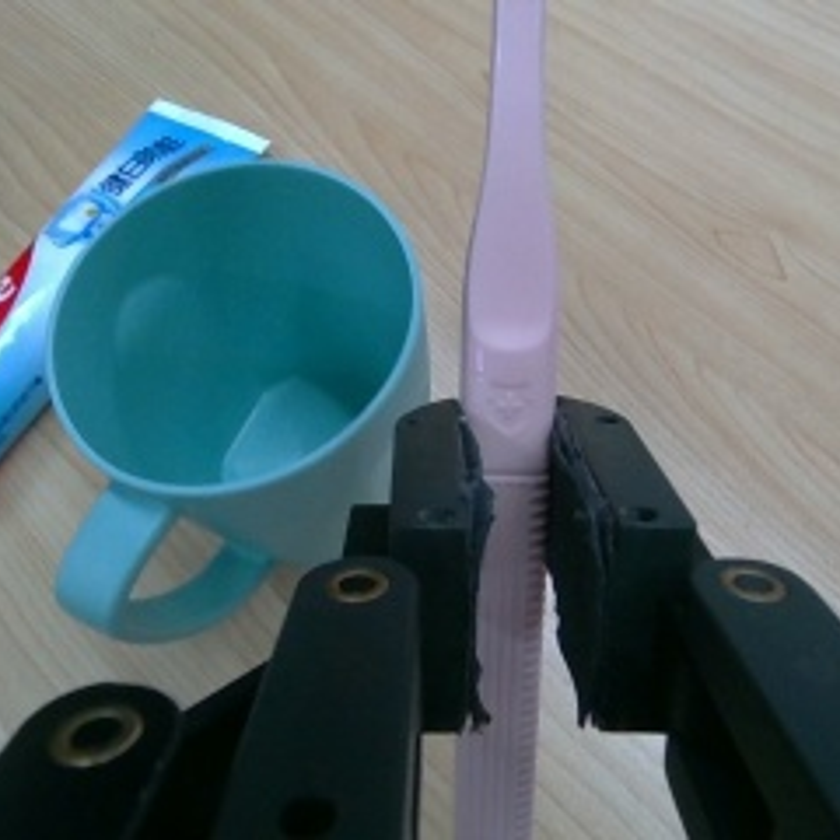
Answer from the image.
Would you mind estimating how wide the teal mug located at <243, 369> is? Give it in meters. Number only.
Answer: 0.083
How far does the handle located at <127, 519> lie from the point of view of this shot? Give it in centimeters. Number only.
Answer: 16.2
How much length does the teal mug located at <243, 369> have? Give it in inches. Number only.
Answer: 4.7
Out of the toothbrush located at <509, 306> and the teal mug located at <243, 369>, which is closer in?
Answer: toothbrush
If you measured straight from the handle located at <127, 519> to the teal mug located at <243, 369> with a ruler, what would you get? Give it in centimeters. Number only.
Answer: 9.4
